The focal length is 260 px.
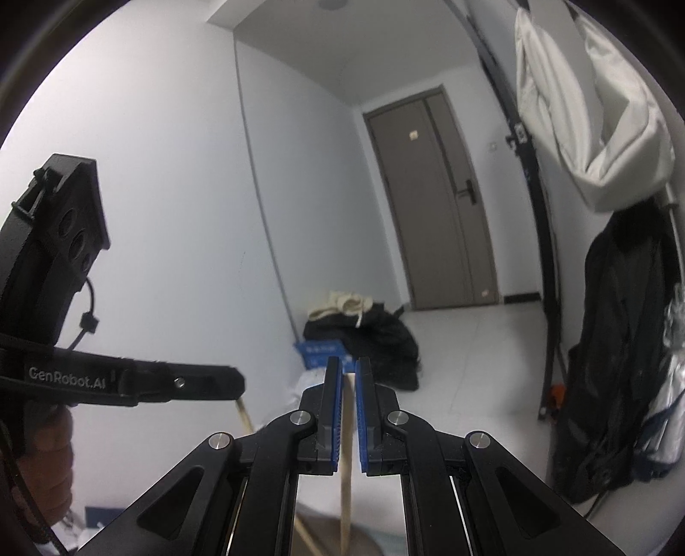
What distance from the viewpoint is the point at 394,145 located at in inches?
82.15

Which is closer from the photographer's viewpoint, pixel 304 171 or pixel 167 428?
pixel 167 428

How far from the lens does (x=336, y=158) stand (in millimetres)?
1816

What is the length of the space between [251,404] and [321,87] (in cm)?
239.3

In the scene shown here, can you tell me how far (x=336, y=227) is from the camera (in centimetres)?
171.5

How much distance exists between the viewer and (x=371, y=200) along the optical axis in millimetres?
2191

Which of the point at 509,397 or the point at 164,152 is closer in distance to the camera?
the point at 164,152

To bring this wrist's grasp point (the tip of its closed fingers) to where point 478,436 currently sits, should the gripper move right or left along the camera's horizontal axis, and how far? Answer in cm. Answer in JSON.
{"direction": "right", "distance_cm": 4.1}

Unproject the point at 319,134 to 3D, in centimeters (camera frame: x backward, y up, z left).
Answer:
(-165.8, 118.5, 21.9)

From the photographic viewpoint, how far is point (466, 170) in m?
1.83

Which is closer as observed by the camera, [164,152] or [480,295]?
[164,152]

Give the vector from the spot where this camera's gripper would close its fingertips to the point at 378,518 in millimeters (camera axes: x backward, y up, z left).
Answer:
(-445, -621, -85)

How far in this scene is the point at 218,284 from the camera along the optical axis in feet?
3.23

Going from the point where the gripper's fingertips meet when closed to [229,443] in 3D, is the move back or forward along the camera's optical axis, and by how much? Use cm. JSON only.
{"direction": "back", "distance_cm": 6.2}

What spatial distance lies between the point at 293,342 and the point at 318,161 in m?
1.19

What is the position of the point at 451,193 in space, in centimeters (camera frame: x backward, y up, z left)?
(-197.4, 86.1, -85.2)

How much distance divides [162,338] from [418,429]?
3.197 ft

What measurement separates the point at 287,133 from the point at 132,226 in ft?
3.65

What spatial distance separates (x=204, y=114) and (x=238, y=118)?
0.699ft

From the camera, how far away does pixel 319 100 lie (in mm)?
1702

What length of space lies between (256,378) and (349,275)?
956mm

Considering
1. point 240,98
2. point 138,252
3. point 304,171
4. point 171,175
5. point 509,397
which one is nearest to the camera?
point 138,252

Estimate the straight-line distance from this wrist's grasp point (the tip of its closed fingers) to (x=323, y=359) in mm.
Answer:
1159

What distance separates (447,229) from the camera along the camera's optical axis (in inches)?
82.69

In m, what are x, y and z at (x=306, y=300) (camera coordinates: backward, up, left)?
(-1.413, -0.018, 0.233)

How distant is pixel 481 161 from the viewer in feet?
5.71

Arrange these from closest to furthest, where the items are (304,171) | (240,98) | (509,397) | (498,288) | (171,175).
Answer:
(171,175)
(509,397)
(240,98)
(304,171)
(498,288)
